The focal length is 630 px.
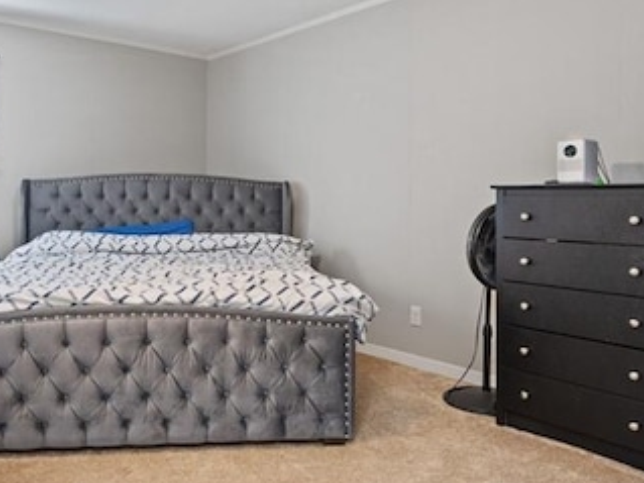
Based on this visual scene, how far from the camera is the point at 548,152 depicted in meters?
3.75

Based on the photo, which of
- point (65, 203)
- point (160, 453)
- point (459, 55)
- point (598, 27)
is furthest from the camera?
point (65, 203)

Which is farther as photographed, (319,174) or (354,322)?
(319,174)

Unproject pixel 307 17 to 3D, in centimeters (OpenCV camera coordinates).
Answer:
(-12, -178, 495)

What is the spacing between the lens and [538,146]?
12.4 ft

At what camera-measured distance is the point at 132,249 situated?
4582 mm

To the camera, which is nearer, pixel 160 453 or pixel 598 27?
pixel 160 453

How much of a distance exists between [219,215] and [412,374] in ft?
6.96

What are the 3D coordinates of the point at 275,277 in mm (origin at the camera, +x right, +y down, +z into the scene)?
(-251, 181, 3271)

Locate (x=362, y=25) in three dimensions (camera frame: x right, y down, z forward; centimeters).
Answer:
(28, -161, 469)

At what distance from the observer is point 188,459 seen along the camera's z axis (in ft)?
9.17

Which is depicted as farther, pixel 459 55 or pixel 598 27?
pixel 459 55

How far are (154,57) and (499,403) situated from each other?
4249mm

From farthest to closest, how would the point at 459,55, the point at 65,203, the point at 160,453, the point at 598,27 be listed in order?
the point at 65,203 → the point at 459,55 → the point at 598,27 → the point at 160,453

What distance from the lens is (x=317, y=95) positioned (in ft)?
16.7

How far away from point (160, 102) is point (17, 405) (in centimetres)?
371

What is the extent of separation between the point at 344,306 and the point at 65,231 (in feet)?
8.97

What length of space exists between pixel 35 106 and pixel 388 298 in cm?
323

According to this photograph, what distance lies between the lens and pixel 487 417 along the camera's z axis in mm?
3497

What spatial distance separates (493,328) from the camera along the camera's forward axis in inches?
155

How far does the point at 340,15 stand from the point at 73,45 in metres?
2.31

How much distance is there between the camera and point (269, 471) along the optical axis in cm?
272

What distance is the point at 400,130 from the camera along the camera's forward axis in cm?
448
